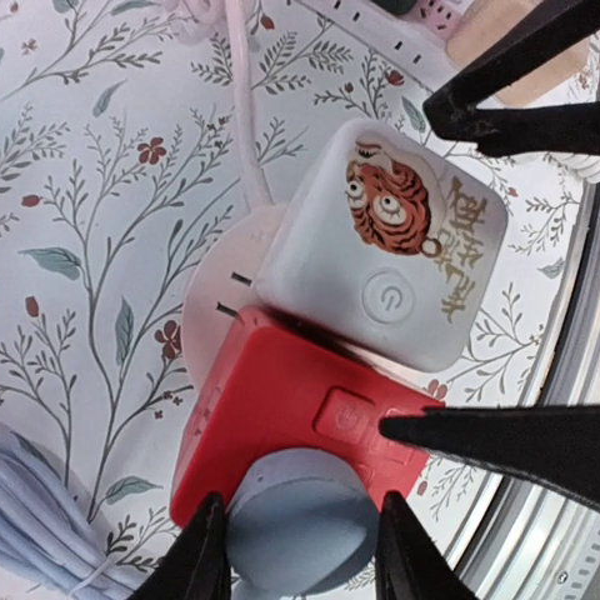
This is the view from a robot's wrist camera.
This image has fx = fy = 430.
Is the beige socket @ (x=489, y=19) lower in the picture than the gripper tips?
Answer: no
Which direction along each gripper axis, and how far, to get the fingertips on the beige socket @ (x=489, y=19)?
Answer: 91 mm to the right, 140 mm up and 145 mm forward
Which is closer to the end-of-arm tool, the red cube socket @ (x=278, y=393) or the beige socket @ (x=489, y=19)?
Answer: the red cube socket
